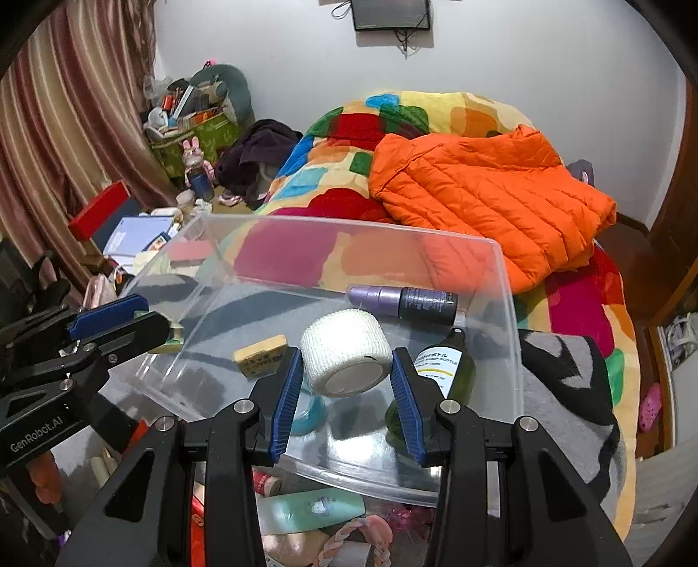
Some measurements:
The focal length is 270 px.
Prompt: The white tape roll: how wide in centimeters? Tell me briefly.
Response: The white tape roll: about 3.6 cm.

Prompt: Set the gripper width for the purple bottle at column 415, row 304: how wide is it in centimeters? Tell me briefly.
Response: roughly 2.2 cm

Prompt: Next: overall length of the purple bottle at column 415, row 304. (in centimeters) Tell me briefly.
Response: My estimate is 8.7 cm.

Prompt: Which is farther out, the white tape roll or the green bottle at column 447, row 363? Tell me briefly.
Response: The green bottle is deeper.

Prompt: What distance is the purple bottle at column 415, row 304 from the camera at in centimeters? Tell me briefly.
Response: Roughly 19.3 cm.

